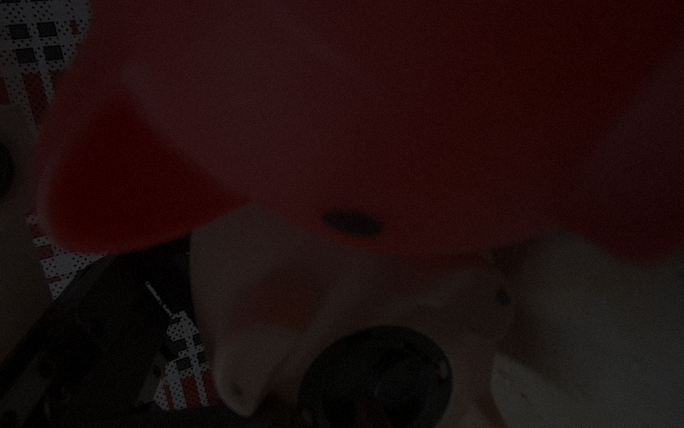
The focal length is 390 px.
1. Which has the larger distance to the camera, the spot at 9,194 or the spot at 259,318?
The spot at 9,194 is further away.
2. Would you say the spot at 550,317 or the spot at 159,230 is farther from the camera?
I'd go with the spot at 550,317.
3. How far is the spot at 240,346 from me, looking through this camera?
8.9 cm or so.
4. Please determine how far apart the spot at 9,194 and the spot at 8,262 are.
It's about 2.6 cm.
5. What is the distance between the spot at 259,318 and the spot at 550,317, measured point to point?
Roughly 9.5 cm in a straight line.
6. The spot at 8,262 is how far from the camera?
It's 12.9 cm away.
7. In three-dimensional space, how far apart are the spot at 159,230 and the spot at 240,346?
Just about 3.2 cm.
